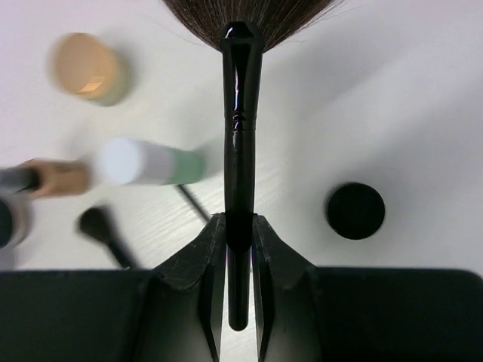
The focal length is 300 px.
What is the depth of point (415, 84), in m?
0.265
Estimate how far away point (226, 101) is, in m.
0.127
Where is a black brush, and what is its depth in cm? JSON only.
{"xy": [240, 113], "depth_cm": 12.5}
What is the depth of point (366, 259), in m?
0.269
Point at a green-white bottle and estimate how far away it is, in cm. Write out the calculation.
Location: (155, 165)
Opposite edges: (150, 142), (150, 183)
Span in the image = 183 - 142 = 41 px
Real span ≈ 2.9 cm
Distance = focal length × real span / span in the image = 300 × 2.9 / 41 = 21.2 cm
